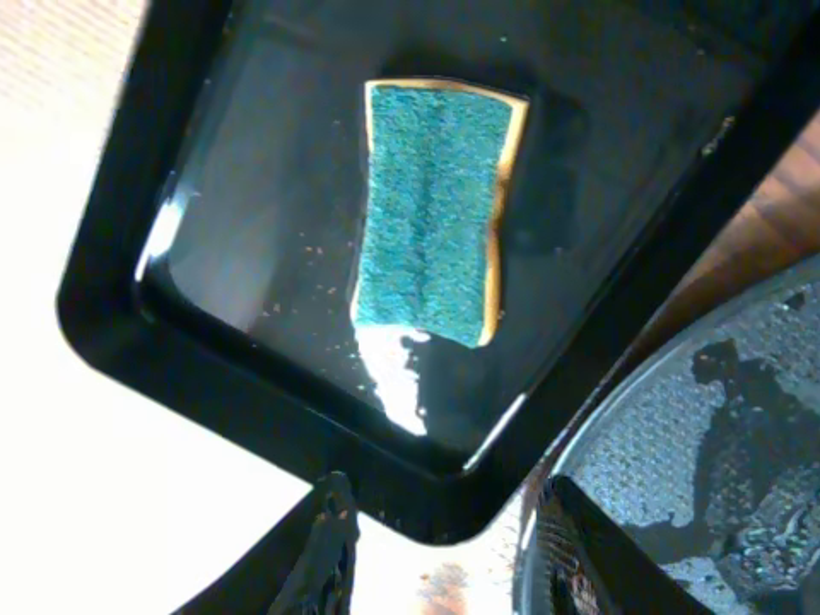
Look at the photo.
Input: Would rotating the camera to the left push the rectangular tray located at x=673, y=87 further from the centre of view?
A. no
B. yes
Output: B
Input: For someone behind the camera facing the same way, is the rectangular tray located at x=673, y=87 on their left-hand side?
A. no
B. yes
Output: A
